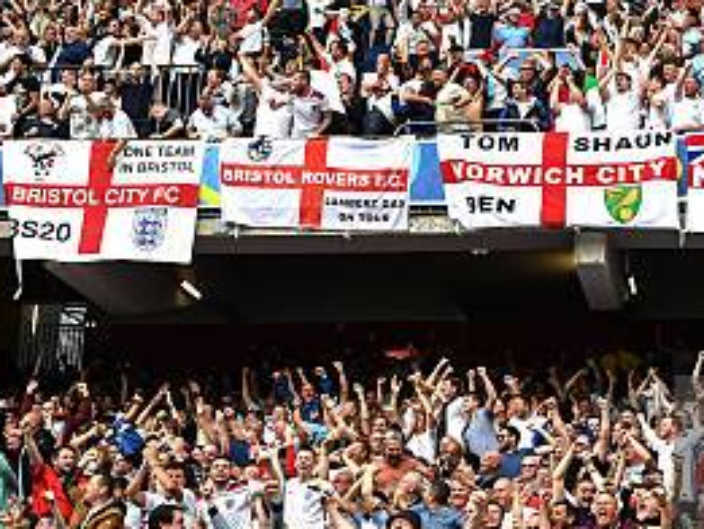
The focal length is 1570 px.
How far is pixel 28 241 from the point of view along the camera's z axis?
16.4 meters

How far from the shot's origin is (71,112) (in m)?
17.3

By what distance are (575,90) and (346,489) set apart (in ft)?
20.2

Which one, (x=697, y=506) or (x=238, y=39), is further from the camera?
(x=238, y=39)

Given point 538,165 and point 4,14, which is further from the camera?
point 4,14

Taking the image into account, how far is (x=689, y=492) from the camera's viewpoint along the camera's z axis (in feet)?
41.4

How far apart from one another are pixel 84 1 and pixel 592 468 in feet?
36.9

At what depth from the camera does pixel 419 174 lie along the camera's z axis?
635 inches

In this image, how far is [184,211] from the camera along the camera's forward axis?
53.5 feet

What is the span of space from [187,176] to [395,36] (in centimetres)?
430

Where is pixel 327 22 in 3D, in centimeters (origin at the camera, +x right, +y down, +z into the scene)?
(-29, -301, 1988)

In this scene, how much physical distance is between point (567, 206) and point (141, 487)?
18.2ft

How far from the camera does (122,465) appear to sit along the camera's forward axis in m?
13.2

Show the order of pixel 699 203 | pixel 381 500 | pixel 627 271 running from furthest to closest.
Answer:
1. pixel 627 271
2. pixel 699 203
3. pixel 381 500

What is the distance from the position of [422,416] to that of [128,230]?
380 cm

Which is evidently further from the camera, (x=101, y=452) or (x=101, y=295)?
(x=101, y=295)

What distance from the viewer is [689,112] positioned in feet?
51.5

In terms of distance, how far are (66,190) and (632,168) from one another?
5758 mm

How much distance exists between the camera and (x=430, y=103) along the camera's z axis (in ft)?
55.4

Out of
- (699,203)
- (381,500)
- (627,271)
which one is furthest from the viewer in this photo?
(627,271)

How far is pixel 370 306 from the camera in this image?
2123 cm

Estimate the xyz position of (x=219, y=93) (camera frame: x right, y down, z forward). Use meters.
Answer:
(-1.41, -1.85, 17.36)

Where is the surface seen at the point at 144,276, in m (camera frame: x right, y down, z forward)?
(-2.52, 0.15, 19.65)
